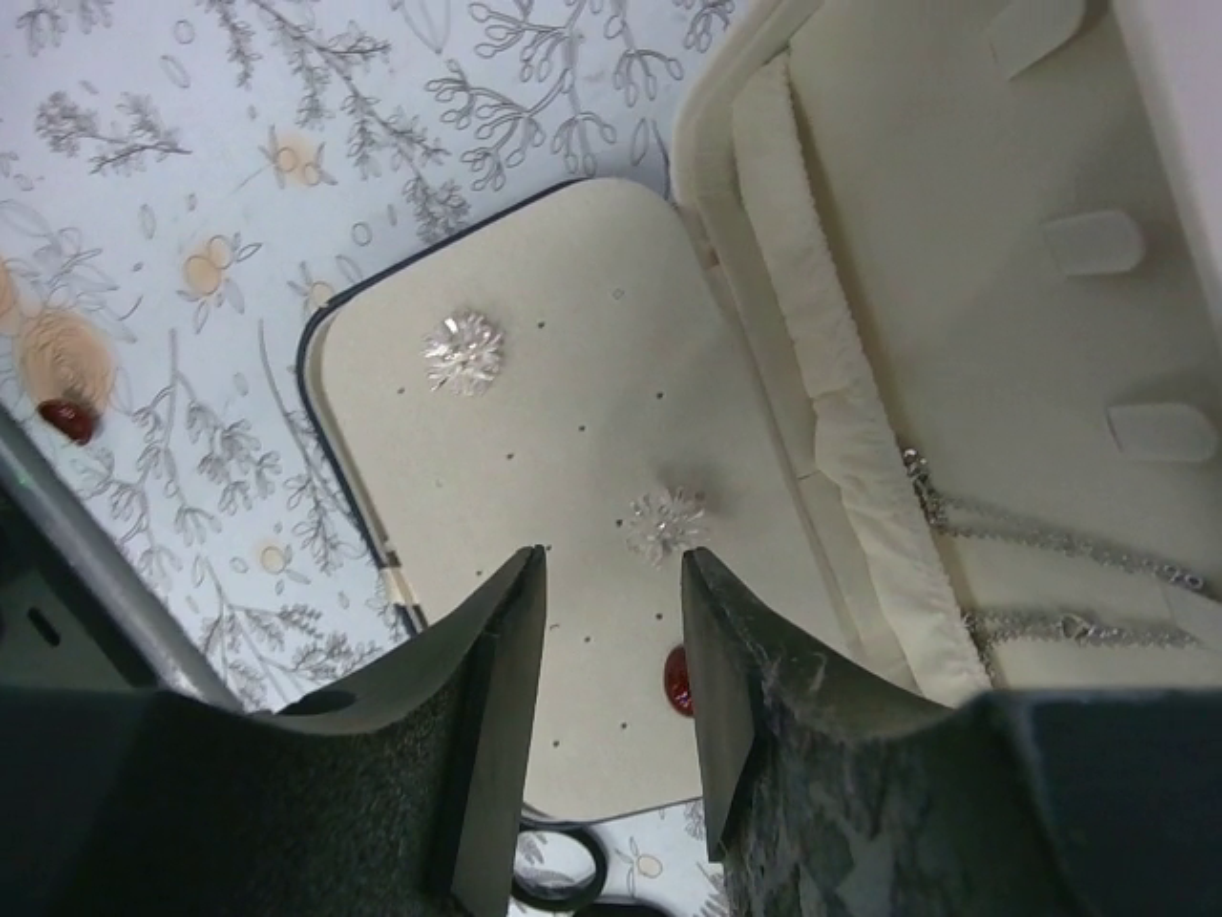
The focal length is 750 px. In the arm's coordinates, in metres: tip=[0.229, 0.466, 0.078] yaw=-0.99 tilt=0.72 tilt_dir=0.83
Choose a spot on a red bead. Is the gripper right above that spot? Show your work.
Red bead: at (65, 415)
Spot straight below the gripper: (645, 519)
Offset right in the picture ≈ -0.203 m
Offset up in the picture ≈ 0.019 m
Picture right, in the arm's axes = (cos(yaw), sin(yaw)) = (cos(-0.99), sin(-0.99)) = (0.549, -0.836)
Picture up, in the arm's axes = (-sin(yaw), cos(yaw)) = (0.836, 0.549)
Move = offset right * picture right + offset up * picture up = -0.203 * (0.549, -0.836) + 0.019 * (0.836, 0.549) = (-0.096, 0.180) m
Target = tip + move = (0.229, 0.466) + (-0.096, 0.180) = (0.133, 0.646) m
Distance to move = sqrt((-0.096)^2 + 0.180^2) = 0.204 m
Lined up (within 0.02 m)? 0.204 >= 0.02, so no
